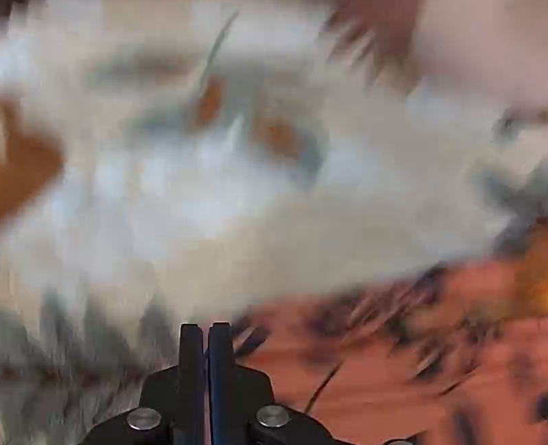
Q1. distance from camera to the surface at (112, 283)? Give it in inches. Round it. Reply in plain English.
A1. The surface at (112, 283) is at a depth of 6 inches.

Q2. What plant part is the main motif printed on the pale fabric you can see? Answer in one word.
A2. Leaves

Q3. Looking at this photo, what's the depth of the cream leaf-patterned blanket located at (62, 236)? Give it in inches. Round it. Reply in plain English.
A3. The cream leaf-patterned blanket located at (62, 236) sits 7 inches from the camera.

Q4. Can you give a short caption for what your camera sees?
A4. Gripper above two patterned fabrics

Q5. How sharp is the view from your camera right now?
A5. Quite blurry overall

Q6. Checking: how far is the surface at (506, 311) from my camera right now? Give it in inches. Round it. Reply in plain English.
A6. Looking through the camera, the surface at (506, 311) is about 8 inches away.

